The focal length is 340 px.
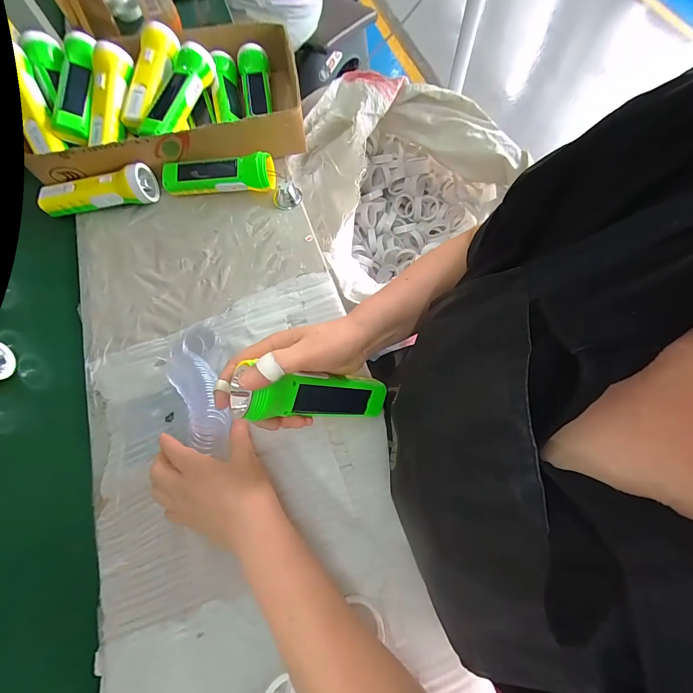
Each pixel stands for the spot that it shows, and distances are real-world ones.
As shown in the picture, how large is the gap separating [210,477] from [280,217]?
1.148 ft

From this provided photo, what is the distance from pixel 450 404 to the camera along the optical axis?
240 millimetres

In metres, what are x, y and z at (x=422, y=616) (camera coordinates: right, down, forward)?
(0.072, 0.255, 0.319)

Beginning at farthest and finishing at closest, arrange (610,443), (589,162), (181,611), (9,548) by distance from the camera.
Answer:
(9,548) > (181,611) > (589,162) > (610,443)

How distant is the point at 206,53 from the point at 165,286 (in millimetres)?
292

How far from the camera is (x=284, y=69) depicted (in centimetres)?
48.7

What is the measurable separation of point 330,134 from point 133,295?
39.9 cm

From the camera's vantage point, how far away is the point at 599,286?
176 millimetres

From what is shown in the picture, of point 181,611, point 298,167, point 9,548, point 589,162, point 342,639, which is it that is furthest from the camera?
point 298,167

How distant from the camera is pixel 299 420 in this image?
310 millimetres

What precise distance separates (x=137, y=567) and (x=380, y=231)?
704 mm

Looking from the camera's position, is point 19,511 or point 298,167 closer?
point 19,511

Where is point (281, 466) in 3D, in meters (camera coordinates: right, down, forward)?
(-0.072, 0.133, 0.375)

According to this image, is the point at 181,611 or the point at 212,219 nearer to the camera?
the point at 181,611

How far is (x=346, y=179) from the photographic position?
1.874 ft

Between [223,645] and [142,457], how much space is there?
0.201m

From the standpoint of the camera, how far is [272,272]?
1.501ft

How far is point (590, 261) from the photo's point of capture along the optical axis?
18.6cm

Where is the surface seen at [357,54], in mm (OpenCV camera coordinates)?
(28, -723, 834)

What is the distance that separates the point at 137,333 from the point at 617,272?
1.549 feet

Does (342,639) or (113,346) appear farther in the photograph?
(113,346)

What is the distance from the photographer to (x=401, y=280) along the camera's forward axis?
361 millimetres

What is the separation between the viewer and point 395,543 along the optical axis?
345mm
